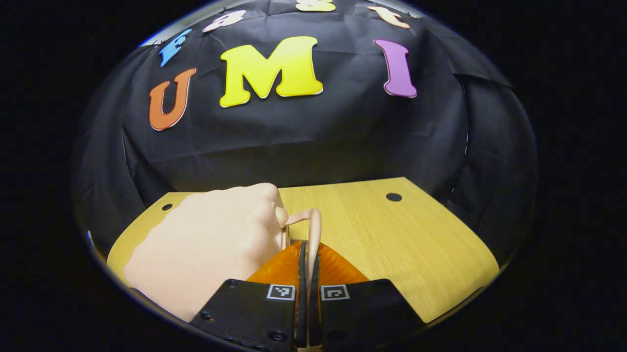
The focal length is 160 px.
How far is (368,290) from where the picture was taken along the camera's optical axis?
0.06m

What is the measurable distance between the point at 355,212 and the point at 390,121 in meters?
0.36

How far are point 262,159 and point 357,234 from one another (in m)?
0.38

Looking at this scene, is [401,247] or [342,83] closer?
[401,247]

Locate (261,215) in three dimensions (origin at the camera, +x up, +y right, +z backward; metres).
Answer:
(-0.044, -0.052, -0.148)

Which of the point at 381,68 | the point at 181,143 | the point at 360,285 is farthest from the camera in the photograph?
the point at 181,143

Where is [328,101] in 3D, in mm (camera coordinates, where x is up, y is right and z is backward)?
(260, 48, -416)

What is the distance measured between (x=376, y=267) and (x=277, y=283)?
22.9cm

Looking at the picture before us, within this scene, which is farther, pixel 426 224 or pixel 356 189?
pixel 356 189

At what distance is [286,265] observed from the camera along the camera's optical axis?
0.10m

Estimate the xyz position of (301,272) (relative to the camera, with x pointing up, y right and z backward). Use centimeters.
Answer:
(-7.4, -0.8, -8.8)

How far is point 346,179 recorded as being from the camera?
21.47 inches

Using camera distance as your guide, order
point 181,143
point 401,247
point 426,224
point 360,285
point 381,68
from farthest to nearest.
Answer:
point 181,143 → point 381,68 → point 426,224 → point 401,247 → point 360,285

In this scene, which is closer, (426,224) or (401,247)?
(401,247)

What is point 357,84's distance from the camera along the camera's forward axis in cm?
38.9

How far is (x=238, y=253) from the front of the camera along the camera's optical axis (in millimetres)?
104

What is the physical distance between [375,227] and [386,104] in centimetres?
43.0

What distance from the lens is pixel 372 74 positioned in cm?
37.0

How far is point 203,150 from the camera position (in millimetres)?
455

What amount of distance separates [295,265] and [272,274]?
2.0 centimetres

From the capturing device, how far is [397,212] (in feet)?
1.19

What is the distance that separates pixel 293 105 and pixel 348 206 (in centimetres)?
37.1

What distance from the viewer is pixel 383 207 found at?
0.39m
